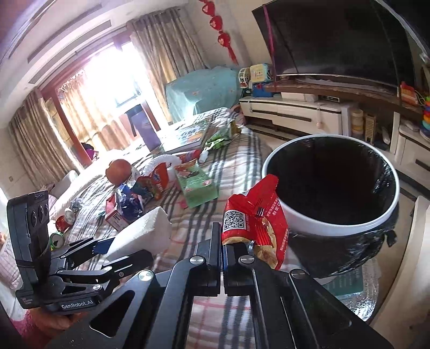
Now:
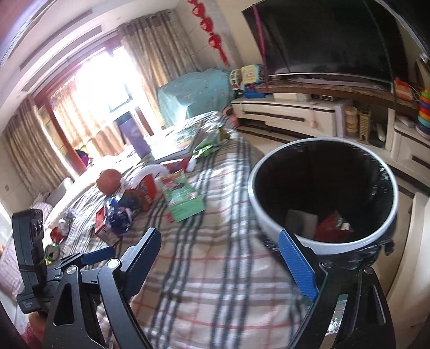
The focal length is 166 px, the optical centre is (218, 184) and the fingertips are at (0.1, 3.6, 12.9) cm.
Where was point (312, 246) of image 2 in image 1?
[321, 227]
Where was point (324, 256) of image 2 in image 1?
[332, 237]
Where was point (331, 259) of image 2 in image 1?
[339, 241]
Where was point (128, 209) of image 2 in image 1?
[140, 196]
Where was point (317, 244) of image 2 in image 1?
[326, 225]
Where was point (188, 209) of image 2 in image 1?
[202, 196]
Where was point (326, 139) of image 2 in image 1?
[333, 136]
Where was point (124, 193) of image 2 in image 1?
[136, 181]
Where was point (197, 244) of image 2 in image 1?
[210, 229]
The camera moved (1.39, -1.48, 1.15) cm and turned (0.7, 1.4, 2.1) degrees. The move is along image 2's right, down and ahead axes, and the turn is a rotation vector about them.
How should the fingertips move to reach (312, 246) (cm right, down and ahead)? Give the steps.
Match in image 1: (321, 227)
Lens distortion: too large to triangulate
Depth ≈ 11.6 cm
Right of the camera ≈ 7.9 cm
Down from the camera ≈ 5.2 cm
From the fingertips = (right, down, depth) - fingertips = (7.9, 5.2, 11.6) - (0.1, 3.6, 12.9) = (7.8, 1.6, -1.3) cm
Is that point where the fingertips would close? no
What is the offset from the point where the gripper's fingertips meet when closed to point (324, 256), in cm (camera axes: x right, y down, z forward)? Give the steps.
Match in image 1: (332, 237)
Lens distortion: too large to triangulate
Depth ≈ 11.2 cm
Right of the camera ≈ 9.2 cm
Down from the camera ≈ 6.2 cm
From the fingertips = (right, down, depth) - fingertips = (9.2, 6.2, 11.2) - (0.1, 3.6, 12.9) = (9.1, 2.6, -1.7) cm
Is that point where the fingertips would close? no
